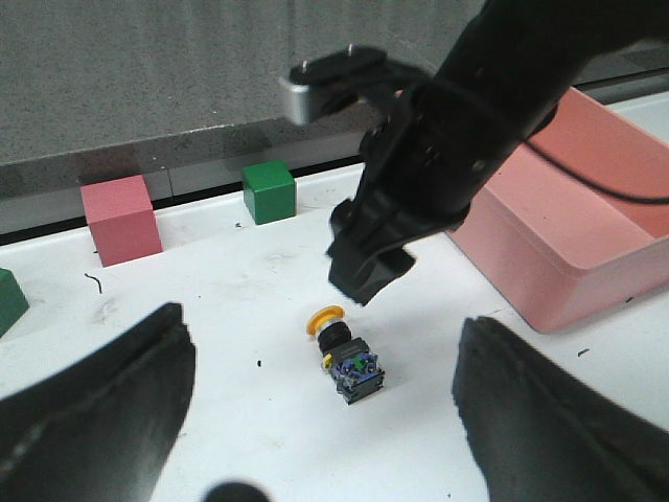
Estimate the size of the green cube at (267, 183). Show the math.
Actual size ≈ 6.4 cm
Opposite edges: (263, 163), (275, 220)
Size in pixels = sqrt((275 - 263)^2 + (220 - 163)^2) = 58 px
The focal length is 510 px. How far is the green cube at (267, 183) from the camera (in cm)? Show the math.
Distance = focal length * actual size / size in pixels = 510 * 6.4 / 58 = 56.3 cm
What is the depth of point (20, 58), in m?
0.641
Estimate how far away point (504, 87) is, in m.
0.228
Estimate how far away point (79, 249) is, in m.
0.529
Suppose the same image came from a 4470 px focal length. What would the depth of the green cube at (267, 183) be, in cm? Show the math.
Distance = focal length * actual size / size in pixels = 4470 * 6.4 / 58 = 493.2 cm
